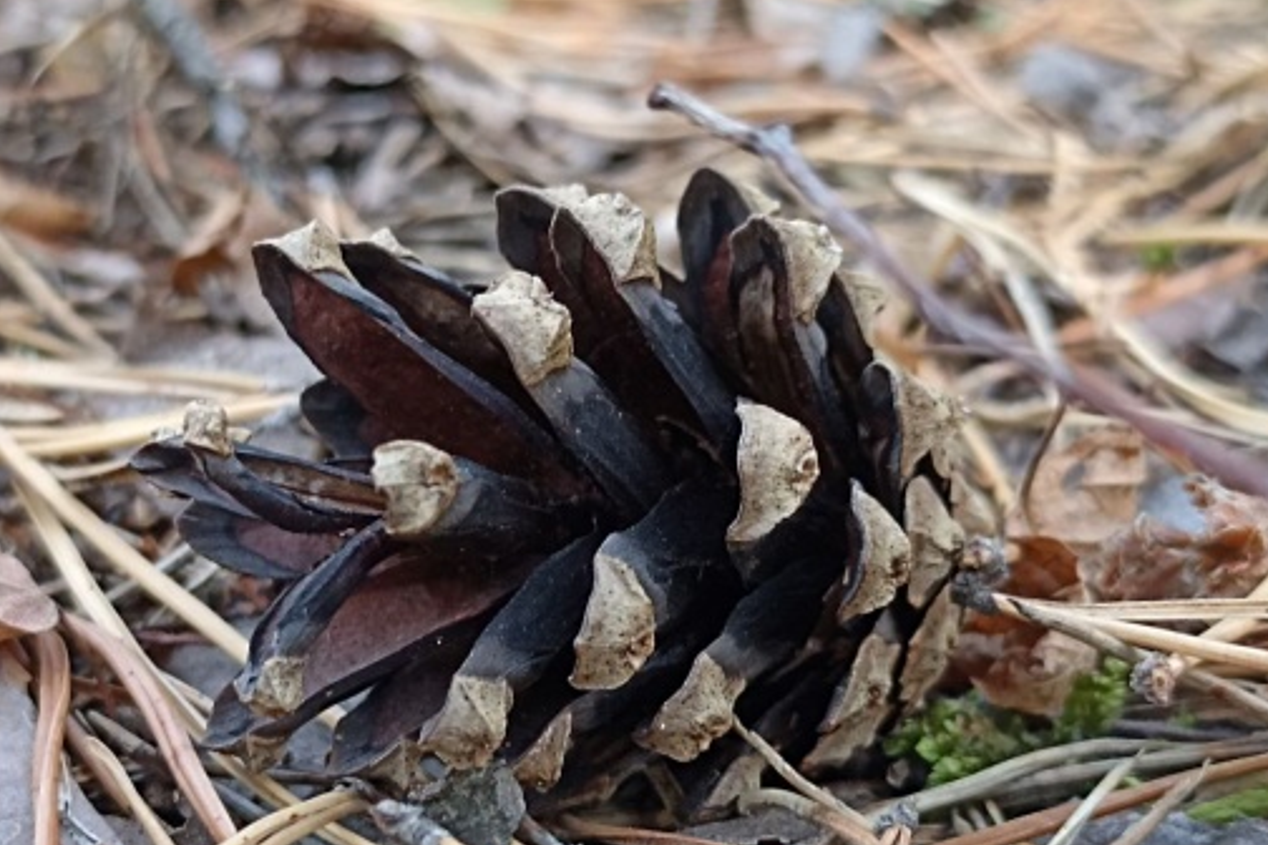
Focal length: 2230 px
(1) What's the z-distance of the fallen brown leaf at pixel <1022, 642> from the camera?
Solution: The z-distance from the camera to the fallen brown leaf at pixel <1022, 642> is 13.3 cm.
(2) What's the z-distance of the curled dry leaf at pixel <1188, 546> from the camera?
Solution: The z-distance from the camera to the curled dry leaf at pixel <1188, 546> is 13.5 cm.
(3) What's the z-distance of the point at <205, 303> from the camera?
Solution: The z-distance from the camera to the point at <205, 303> is 17.4 cm.
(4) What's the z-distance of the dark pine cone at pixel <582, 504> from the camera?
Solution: The z-distance from the camera to the dark pine cone at pixel <582, 504> is 12.5 cm.
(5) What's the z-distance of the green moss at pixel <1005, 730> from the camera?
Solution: The z-distance from the camera to the green moss at pixel <1005, 730> is 13.3 cm.
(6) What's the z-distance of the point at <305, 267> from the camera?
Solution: The z-distance from the camera to the point at <305, 267> is 12.3 cm.
